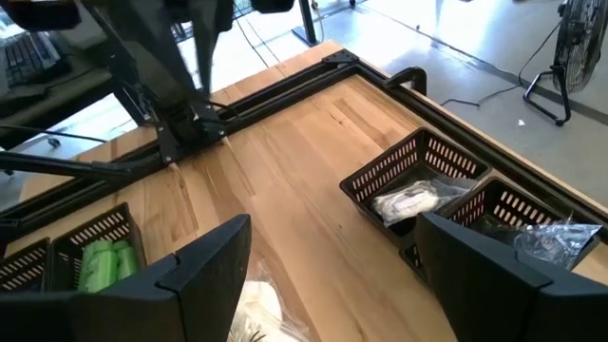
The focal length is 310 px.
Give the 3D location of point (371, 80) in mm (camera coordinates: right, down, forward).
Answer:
(124, -182, 615)

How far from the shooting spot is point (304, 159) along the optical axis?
1.704 feet

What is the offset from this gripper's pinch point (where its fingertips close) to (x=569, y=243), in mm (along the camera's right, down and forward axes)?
(216, 45, 157)

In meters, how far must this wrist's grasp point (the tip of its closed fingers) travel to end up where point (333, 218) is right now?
0.324

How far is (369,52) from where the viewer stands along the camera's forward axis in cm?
235.6

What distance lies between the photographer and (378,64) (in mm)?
2225

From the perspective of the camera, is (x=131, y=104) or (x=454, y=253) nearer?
(x=454, y=253)

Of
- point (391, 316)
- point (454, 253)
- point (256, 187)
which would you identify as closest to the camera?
point (454, 253)

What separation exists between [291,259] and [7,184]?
2.610 meters

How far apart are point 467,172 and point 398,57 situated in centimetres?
206.1

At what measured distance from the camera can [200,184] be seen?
52.8 centimetres

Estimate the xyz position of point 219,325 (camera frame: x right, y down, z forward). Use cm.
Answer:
(-2.3, 3.9, 7.8)

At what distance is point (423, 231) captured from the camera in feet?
0.329

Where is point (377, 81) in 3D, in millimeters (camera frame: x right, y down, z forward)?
(132, -176, 602)

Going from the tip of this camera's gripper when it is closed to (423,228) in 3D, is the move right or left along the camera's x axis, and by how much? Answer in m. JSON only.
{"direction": "right", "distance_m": 0.026}

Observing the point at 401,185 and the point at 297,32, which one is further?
the point at 297,32

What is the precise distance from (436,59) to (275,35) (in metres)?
1.495

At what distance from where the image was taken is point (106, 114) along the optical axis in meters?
2.215

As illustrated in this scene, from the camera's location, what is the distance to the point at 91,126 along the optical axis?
83.91 inches

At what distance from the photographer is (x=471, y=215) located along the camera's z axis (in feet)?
1.200

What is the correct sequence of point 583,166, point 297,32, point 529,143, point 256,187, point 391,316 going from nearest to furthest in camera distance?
point 391,316 → point 256,187 → point 583,166 → point 529,143 → point 297,32

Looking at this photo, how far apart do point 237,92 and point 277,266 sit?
440 mm

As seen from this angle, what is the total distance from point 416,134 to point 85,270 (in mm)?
482

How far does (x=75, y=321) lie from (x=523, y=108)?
6.596 feet

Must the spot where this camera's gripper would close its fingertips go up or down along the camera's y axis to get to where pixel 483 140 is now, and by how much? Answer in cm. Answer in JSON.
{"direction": "up", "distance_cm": 6.4}

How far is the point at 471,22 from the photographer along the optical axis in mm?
2346

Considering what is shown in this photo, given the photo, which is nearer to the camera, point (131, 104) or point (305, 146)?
point (305, 146)
